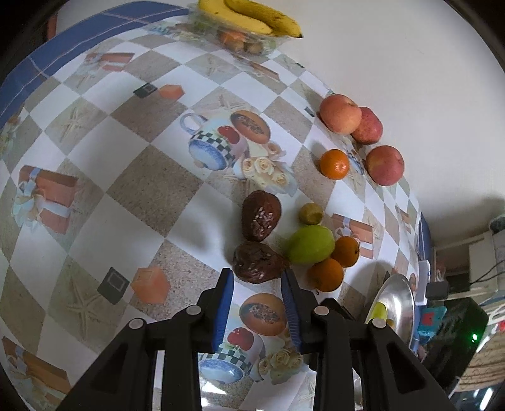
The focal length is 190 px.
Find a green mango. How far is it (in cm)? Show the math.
Location: (312, 243)
Edges: (310, 225), (310, 263)
Size in pixels = 263 - 225 = 38 px
True size: about 3.6 cm
Depth = focal length * true size / size in pixels = 190 * 3.6 / 38 = 18.0 cm
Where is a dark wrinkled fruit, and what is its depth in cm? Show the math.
Location: (256, 264)
Edges: (254, 283), (266, 244)
Size in pixels = sqrt((266 - 254)^2 + (283 - 244)^2) = 41 px
True size: about 3.3 cm
Depth = focal length * true size / size in pixels = 190 * 3.3 / 41 = 15.3 cm
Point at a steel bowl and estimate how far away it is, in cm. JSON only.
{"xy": [395, 294], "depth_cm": 27.1}
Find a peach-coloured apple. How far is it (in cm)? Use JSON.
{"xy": [384, 164], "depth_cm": 27.7}
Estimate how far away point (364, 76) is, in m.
0.282
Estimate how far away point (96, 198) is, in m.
0.121
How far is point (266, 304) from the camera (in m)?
0.171
